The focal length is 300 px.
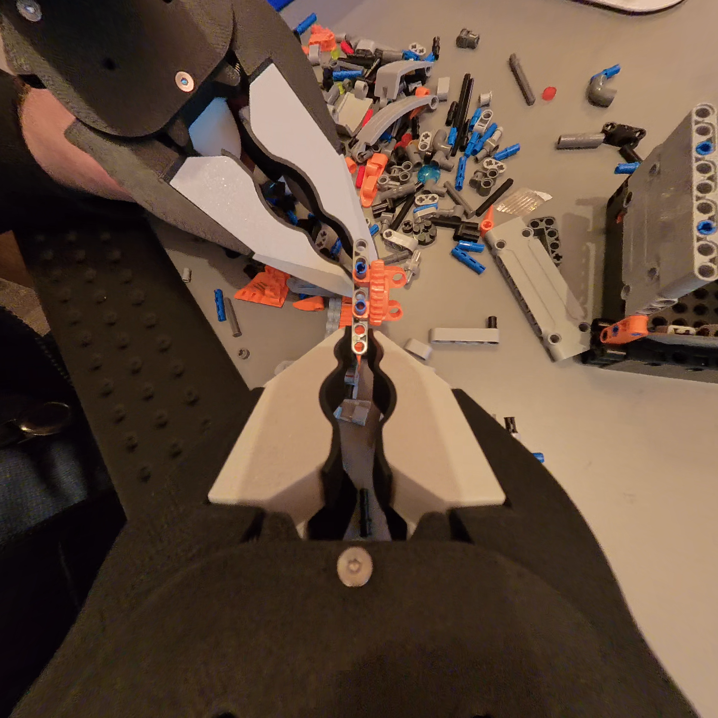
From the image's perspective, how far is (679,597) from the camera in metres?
0.139

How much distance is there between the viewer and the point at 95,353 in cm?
20.7

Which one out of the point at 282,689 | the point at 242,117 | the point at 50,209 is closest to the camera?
the point at 282,689

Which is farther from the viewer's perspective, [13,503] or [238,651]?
[13,503]

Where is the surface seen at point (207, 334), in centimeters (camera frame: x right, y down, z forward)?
(-10.5, -1.7, 20.9)

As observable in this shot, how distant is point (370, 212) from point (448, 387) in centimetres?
16.5

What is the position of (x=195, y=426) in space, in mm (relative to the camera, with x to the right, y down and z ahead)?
(-99, 41, 183)

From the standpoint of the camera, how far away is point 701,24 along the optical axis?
0.642ft

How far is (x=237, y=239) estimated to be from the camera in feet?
0.445

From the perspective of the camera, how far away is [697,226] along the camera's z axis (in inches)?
4.13

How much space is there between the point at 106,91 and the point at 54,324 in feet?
0.618

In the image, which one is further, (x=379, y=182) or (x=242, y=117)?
(x=379, y=182)

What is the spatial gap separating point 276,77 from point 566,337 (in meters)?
0.184

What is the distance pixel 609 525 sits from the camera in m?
0.150

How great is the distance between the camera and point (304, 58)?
0.124m

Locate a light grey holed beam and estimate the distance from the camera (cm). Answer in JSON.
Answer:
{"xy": [359, 296], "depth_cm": 13.8}

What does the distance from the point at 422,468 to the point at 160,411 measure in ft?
0.601

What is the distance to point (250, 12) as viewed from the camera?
11.4cm
